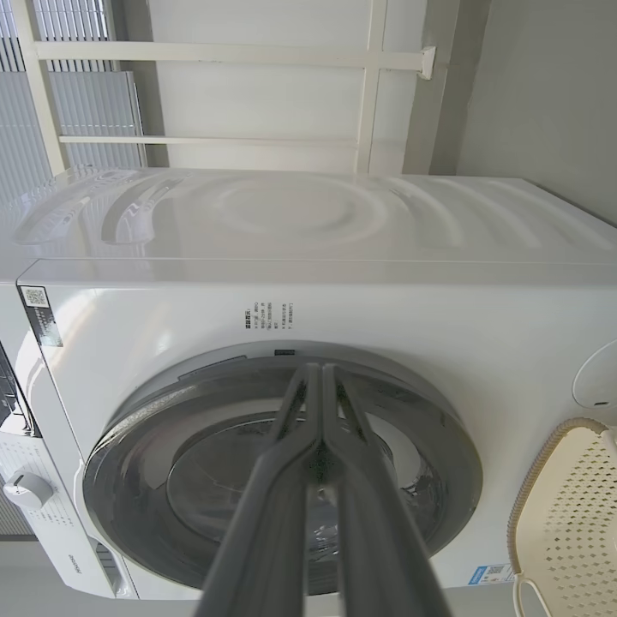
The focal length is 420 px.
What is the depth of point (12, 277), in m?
0.373
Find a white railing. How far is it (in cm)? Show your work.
Location: (368, 58)
Edge pixels: (30, 87), (377, 87)
Apparent span = 377 - 30 = 347 px
Actual span ≈ 79.4 cm
Distance = focal length × actual span / apparent span = 420 × 79.4 / 347 = 96.1 cm
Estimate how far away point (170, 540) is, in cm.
53.3
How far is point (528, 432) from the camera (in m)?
0.485
